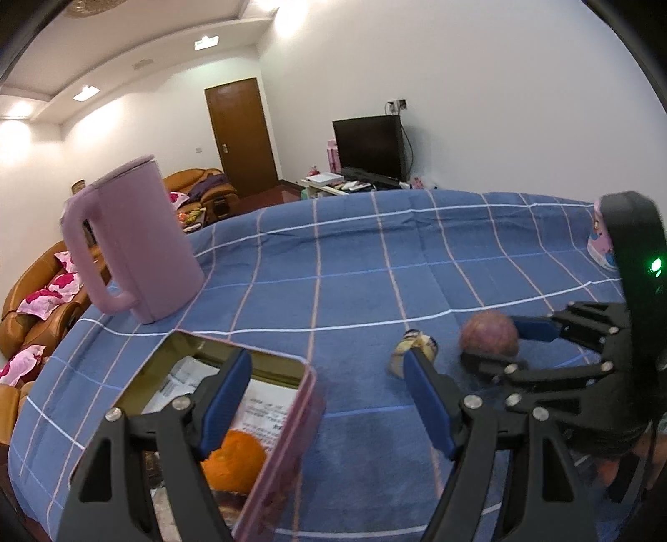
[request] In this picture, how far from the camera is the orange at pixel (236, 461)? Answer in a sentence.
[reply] The orange at pixel (236, 461) lies at roughly 11.6 centimeters from the camera.
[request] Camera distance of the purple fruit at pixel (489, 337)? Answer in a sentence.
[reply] Looking through the camera, the purple fruit at pixel (489, 337) is about 14.4 centimeters away.
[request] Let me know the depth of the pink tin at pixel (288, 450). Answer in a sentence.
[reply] The pink tin at pixel (288, 450) appears at a camera distance of 12.2 centimeters.
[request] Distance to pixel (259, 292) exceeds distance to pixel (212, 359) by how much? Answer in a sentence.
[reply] The camera's distance to pixel (259, 292) is greater than its distance to pixel (212, 359) by 9.0 centimeters.
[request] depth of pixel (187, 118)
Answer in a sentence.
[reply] The z-distance from the camera to pixel (187, 118) is 291.5 centimeters.
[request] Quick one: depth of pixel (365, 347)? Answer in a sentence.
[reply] From the viewpoint of this photo, pixel (365, 347) is 21.9 centimeters away.
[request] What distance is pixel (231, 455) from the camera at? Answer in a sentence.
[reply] The camera's distance to pixel (231, 455) comes out to 11.9 centimeters.
